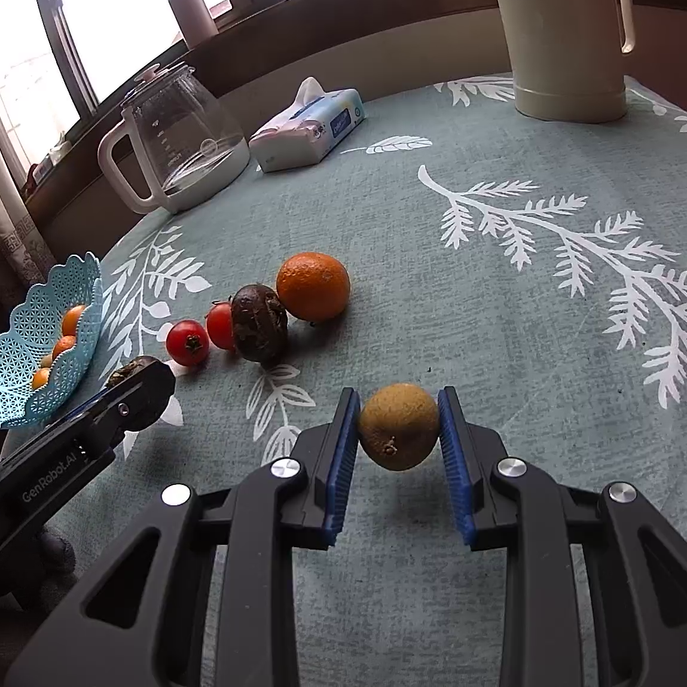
Vertical direction in the photo, the orange near <313, 286> to the brownish-green fruit near <400, 418>: down.
Camera depth of the brownish-green fruit near <400, 418> relative to the tissue pack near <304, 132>: closer.
Horizontally in the image, the brownish-green fruit near <400, 418> is, relative to the smaller dark fruit near <260, 321>, to the right.
For the tissue pack versus the brownish-green fruit near <400, 418> in the camera frame, the vertical direction is up.
Compared with the tissue pack, the orange near <313, 286> is, in distance from the camera, closer.
Going from the smaller dark fruit near <260, 321> to the orange near <313, 286> in camera left/right, up/down and forward/back terms: 3 centimeters to the right, 2 centimeters up and 1 centimeter forward.
